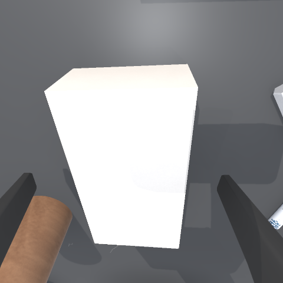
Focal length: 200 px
The spot at <166, 69> has a depth from the camera of 87 mm.
The spot at <260, 184> appears at a camera distance of 132 mm.
In this photo, of the cylinder at <36, 242> and the box at <128, 148>, the one closer to the camera is the box.
